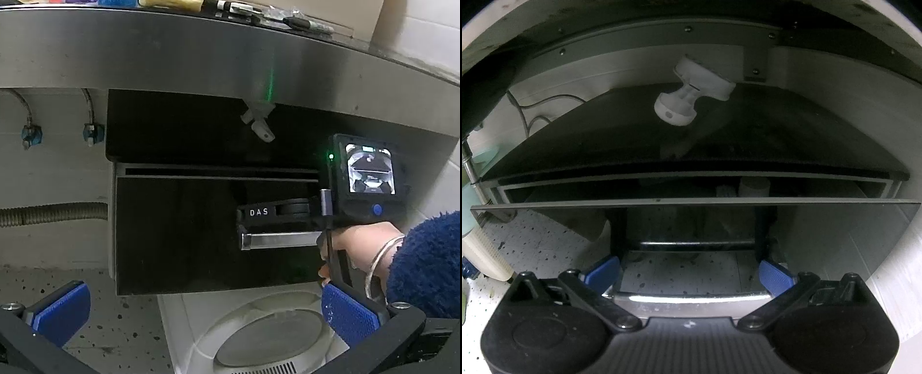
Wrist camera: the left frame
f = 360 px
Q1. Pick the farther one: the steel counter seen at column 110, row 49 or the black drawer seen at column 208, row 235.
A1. the black drawer

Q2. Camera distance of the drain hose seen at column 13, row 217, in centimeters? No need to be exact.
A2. about 64 cm

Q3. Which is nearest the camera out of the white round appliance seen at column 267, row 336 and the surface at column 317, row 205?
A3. the surface at column 317, row 205

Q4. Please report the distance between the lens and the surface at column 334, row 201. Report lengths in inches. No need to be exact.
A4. about 12 in

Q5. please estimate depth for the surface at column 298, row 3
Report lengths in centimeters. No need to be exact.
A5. about 52 cm

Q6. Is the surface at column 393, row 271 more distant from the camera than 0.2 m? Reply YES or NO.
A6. YES

